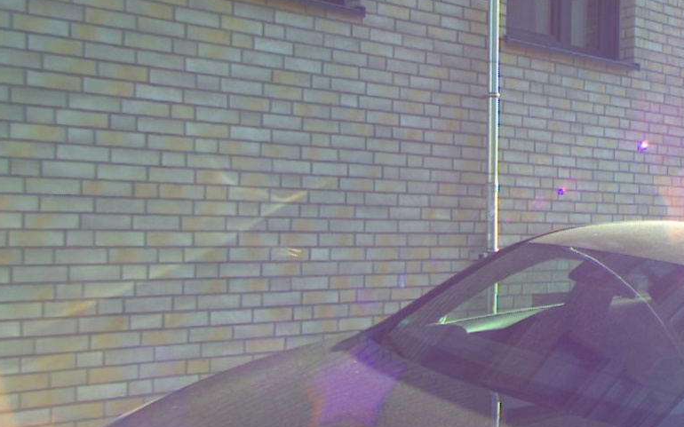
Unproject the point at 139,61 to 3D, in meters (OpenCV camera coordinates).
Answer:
(-0.98, -0.72, 4.58)

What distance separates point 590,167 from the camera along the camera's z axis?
21.1ft

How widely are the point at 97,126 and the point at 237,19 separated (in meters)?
0.94

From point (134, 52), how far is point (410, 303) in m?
2.05

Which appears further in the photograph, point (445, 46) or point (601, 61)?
point (601, 61)

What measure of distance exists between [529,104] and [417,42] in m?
1.03

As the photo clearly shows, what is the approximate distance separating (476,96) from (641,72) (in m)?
1.79

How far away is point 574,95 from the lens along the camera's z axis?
6.32 meters

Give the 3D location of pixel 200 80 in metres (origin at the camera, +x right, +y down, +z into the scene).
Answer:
(-0.72, -0.67, 4.76)

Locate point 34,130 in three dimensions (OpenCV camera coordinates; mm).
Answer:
(-1402, -367, 4344)

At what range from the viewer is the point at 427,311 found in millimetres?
3385

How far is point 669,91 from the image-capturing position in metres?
6.93

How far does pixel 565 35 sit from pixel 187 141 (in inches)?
129

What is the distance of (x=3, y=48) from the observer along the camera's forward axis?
14.0 ft

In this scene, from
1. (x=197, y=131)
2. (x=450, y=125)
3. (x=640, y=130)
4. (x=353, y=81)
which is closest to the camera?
(x=197, y=131)

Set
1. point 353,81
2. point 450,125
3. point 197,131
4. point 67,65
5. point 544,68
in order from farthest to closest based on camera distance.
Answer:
1. point 544,68
2. point 450,125
3. point 353,81
4. point 197,131
5. point 67,65

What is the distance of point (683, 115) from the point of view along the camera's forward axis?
704 centimetres

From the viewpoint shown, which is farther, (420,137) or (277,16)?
(420,137)

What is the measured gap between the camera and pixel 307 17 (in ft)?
16.7

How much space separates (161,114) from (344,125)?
1.09 m

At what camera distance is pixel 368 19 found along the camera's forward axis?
5339mm

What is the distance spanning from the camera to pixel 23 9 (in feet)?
14.2

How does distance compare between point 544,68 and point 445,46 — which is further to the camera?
point 544,68
